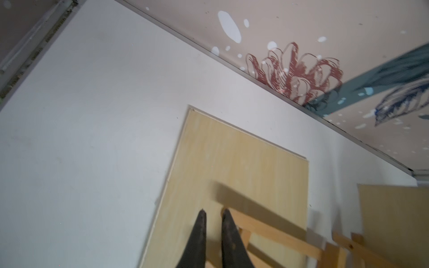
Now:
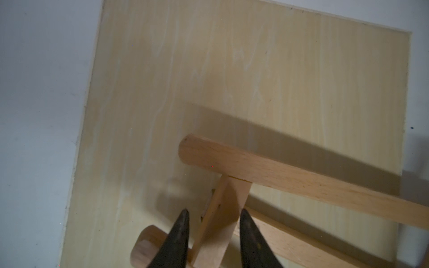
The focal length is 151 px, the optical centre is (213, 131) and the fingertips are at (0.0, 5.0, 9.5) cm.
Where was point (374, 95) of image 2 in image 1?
[295, 188]
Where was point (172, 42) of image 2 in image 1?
[215, 150]
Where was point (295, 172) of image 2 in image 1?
[269, 228]
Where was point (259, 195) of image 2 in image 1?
[254, 243]
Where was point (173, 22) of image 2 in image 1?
[216, 140]
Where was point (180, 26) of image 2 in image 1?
[220, 143]
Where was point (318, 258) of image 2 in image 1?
out of view
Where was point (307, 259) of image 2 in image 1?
out of view
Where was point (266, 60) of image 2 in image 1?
[254, 166]
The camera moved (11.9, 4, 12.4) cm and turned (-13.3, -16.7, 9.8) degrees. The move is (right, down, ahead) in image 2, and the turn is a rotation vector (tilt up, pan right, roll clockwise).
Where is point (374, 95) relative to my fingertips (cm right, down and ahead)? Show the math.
In image 1: (295, 188)
Lens distortion: small, but non-square pixels can throw off triangulation
Depth by eye ≈ 14.7 cm
Right of the camera ≈ 15.7 cm
Down from the camera ≈ -3.2 cm
From the fingertips = (right, down, depth) - fingertips = (15.7, -3.2, 14.7) - (0.0, 5.0, 9.5) = (15.7, -8.2, 5.2) cm
Between the fingers? no
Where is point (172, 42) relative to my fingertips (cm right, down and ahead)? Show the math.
In image 1: (215, 150)
Lens distortion: small
Corrected for the turn = (215, 150) rotated by (13.3, 16.7, -9.8) degrees = (261, 110)
Parallax in x = 261 - 172 = 89 px
Pixels from centre = 261 - 213 = 48 px
Depth = (focal length × move right - pixels from centre × move ahead) / parallax = (151 × 11.9 - 48 × 12.4) / 89 = (1796.9 - 595.2) / 89 = 1201.7 / 89 = 13.5 cm
Right of the camera ≈ -3.7 cm
Down from the camera ≈ -7.5 cm
From the fingertips = (right, down, depth) - fingertips = (-3.7, -7.5, 13.5) - (0.0, 5.0, 9.5) = (-3.7, -12.5, 4.0) cm
Between the fingers? no
